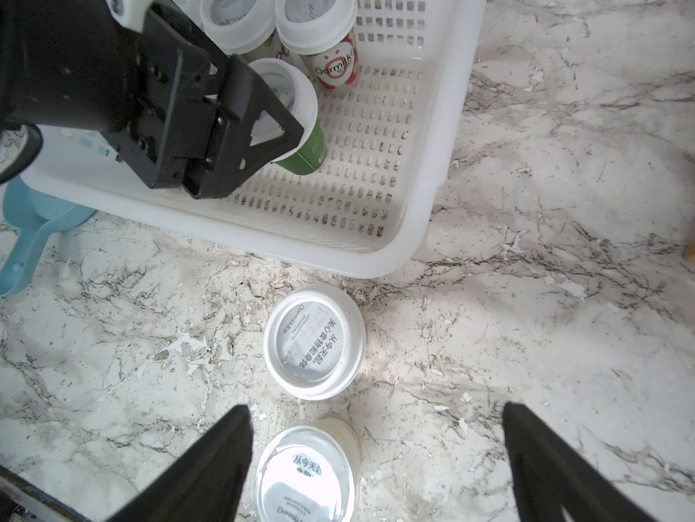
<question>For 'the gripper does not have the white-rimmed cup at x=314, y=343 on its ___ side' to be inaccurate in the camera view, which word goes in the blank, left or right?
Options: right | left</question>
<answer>left</answer>
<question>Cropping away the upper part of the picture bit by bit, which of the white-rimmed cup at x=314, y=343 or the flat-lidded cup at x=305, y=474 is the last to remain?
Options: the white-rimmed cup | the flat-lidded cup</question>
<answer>the flat-lidded cup</answer>
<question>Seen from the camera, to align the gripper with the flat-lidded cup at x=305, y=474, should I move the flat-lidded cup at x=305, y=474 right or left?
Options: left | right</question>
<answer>right</answer>
